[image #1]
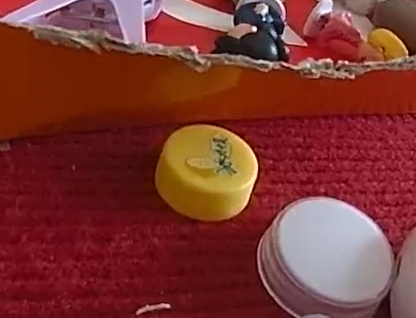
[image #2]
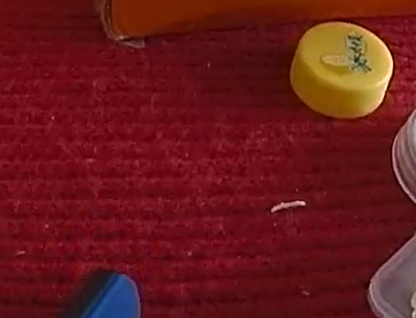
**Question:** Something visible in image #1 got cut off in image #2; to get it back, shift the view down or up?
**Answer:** Up

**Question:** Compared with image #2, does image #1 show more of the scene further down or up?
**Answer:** Up

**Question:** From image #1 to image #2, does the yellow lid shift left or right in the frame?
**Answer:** Right

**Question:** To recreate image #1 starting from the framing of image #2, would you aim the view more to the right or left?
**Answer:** Right

